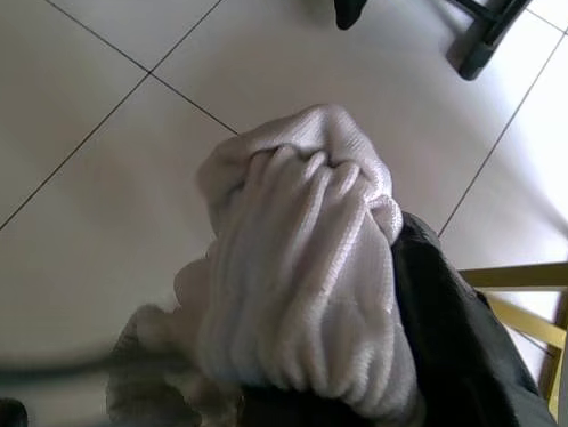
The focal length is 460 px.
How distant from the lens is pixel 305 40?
88.5 centimetres

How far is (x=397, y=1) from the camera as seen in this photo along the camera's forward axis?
927 millimetres

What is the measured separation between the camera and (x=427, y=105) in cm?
87.1

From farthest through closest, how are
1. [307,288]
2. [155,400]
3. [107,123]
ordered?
[107,123], [155,400], [307,288]

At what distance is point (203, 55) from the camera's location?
0.86 metres

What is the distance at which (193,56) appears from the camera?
86.1 cm

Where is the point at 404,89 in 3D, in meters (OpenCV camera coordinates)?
(0.233, -0.240, 0.874)

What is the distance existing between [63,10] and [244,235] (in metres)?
0.99

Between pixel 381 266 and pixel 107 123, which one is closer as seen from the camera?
pixel 381 266

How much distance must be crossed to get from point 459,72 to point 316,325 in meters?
0.95

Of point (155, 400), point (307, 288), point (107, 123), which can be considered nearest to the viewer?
point (307, 288)

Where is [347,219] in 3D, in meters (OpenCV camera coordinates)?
(0.009, 0.001, 0.066)

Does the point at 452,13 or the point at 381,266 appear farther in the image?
the point at 452,13

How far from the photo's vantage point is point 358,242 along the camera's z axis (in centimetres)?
6.6

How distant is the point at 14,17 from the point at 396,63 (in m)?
0.74

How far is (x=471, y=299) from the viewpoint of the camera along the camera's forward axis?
71mm

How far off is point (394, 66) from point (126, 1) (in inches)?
21.21

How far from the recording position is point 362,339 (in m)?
0.06

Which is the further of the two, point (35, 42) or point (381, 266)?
point (35, 42)

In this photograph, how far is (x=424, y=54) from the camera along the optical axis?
898 mm

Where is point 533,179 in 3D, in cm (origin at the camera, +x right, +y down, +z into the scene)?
(47.7, -6.5, 85.6)

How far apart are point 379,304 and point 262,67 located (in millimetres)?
855

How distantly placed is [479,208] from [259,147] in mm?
846
